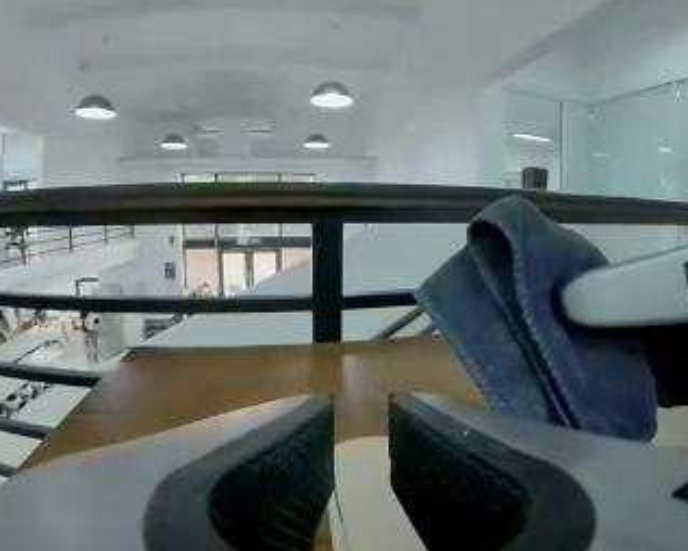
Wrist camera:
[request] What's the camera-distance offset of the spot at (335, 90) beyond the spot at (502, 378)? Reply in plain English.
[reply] The gap is 479.6 cm.
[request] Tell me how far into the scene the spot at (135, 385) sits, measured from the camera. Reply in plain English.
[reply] 43.5 cm.
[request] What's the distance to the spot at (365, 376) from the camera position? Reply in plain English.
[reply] 48.9 cm or so.
